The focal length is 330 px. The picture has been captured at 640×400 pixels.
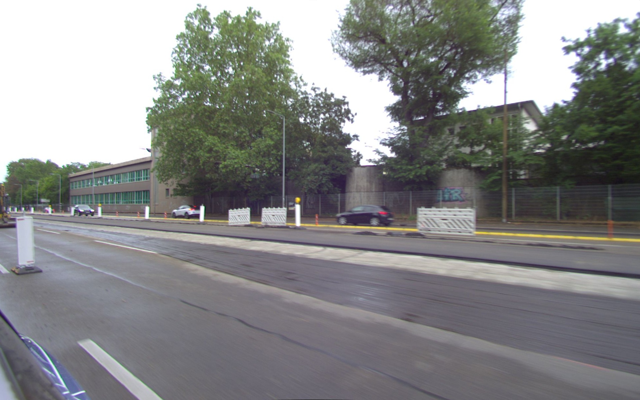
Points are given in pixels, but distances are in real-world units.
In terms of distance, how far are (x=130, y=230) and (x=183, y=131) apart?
65.5ft

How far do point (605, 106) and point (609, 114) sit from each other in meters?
0.50

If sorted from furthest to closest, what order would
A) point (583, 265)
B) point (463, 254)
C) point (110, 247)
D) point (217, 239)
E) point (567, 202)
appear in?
point (567, 202)
point (217, 239)
point (110, 247)
point (463, 254)
point (583, 265)

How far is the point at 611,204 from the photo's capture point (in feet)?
64.2

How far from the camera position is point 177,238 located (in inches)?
600

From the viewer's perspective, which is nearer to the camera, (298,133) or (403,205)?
(403,205)

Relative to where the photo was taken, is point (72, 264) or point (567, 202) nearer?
point (72, 264)

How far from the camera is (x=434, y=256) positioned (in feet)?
28.1

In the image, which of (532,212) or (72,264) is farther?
(532,212)

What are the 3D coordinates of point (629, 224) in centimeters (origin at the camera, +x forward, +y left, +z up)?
(1892, -1790, -141)

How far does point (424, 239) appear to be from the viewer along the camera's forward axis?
455 inches

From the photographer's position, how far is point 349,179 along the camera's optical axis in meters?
33.5

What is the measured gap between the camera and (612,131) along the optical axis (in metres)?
18.2

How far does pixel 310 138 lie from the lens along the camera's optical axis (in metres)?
38.3

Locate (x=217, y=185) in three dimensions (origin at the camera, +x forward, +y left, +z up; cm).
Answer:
(4340, 1270, 170)

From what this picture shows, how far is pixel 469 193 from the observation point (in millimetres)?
25547

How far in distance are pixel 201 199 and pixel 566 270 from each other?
165 ft

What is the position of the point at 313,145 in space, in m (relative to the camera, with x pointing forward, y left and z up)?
(37.43, 0.15, 5.84)

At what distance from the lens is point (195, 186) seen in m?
45.9

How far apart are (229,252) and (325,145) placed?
28442mm

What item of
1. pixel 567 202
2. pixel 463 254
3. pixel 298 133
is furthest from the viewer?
pixel 298 133

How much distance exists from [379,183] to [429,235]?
1853cm

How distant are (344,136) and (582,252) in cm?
3153
